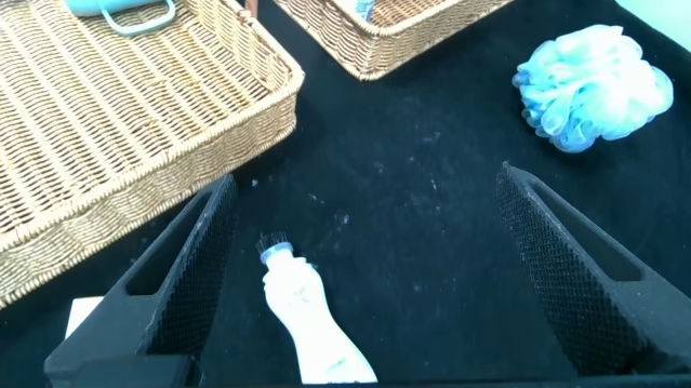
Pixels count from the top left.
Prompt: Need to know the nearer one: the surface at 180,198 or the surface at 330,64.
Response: The surface at 180,198.

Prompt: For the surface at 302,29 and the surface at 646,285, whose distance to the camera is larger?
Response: The surface at 302,29.

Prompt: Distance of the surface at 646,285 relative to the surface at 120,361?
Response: Approximately 10.4 centimeters.

